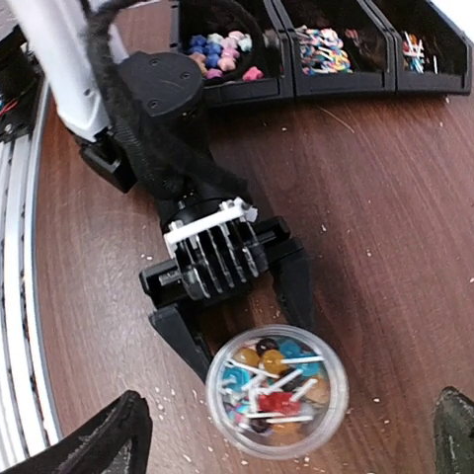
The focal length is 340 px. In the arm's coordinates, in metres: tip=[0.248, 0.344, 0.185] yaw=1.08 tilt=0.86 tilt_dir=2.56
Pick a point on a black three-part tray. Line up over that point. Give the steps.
Black three-part tray: pixel (382, 20)
Spot straight below the gripper: (274, 400)
Gap right in the picture ≈ 0.125 m
Gap up in the picture ≈ 0.379 m
Picture right, in the arm's axes = (cos(yaw), sin(yaw)) = (cos(1.08), sin(1.08)) = (0.471, 0.882)
Picture up, in the arm's axes = (-sin(yaw), cos(yaw)) = (-0.882, 0.471)
Move = gap right × picture right + gap up × picture up = 0.125 × (0.471, 0.882) + 0.379 × (-0.882, 0.471) = (-0.275, 0.289) m
Goal = tip + move = (0.248, 0.344) + (-0.275, 0.289) = (-0.027, 0.633) m
Distance to move = √((-0.275)² + 0.289²) = 0.399 m
Already lined up (within 0.02 m)? 0.399 ≥ 0.02, so no
